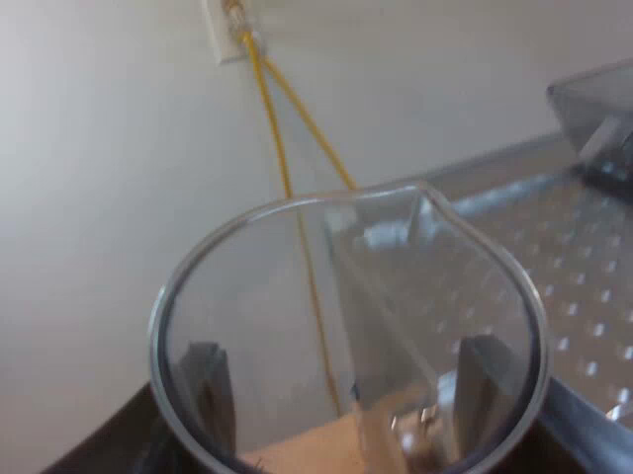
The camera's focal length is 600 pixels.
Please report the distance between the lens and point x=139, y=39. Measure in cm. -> About 98.4 cm.
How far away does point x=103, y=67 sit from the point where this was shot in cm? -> About 98.0 cm.
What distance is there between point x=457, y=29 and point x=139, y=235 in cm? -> About 68.6 cm.
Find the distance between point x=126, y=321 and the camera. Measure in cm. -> About 108.8 cm.
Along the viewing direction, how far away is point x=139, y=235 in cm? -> About 106.5 cm.
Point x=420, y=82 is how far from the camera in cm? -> About 111.9 cm.
